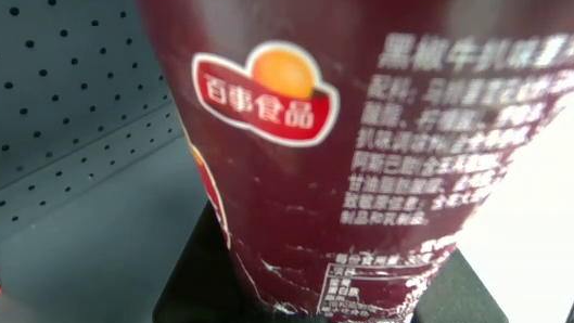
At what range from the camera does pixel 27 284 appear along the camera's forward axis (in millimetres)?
280

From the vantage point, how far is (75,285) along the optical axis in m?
0.287

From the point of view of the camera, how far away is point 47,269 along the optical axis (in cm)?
29.2

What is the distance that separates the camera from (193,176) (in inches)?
15.24

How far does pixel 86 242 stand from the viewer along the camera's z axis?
315mm

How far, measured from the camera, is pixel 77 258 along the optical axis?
0.304 metres
